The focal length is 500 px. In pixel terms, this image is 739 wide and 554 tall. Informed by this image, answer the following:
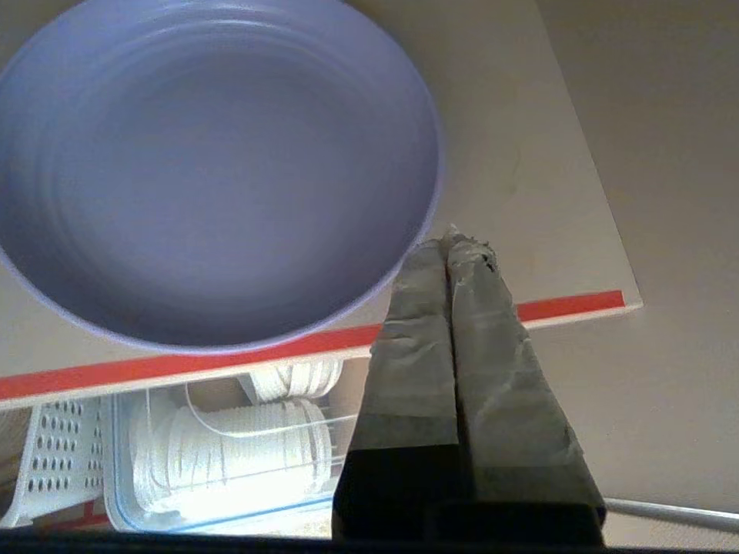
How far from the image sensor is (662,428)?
0.230 metres

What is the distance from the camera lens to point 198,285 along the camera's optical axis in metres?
0.219

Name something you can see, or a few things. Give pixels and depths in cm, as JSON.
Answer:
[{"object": "white perforated basket", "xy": [61, 454], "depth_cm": 44.7}]

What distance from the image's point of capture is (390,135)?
0.249 meters

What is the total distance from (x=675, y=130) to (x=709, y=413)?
12.1 centimetres

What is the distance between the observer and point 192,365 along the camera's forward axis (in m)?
0.216

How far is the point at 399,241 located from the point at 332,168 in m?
0.057

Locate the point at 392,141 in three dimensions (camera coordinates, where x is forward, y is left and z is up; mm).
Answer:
(248, -12, 68)

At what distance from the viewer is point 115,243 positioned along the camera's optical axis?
0.743ft

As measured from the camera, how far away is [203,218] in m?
0.238

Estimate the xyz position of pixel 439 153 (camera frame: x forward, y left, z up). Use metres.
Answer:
(0.233, -0.034, 0.059)

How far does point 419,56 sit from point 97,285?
8.22 inches

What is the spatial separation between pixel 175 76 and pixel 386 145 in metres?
0.119

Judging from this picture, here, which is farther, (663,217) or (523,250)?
(523,250)

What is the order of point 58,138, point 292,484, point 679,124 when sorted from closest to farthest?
1. point 679,124
2. point 58,138
3. point 292,484

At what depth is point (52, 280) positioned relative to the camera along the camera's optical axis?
20.8cm

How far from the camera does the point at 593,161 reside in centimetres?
26.4

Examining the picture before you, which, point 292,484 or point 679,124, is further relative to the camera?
point 292,484
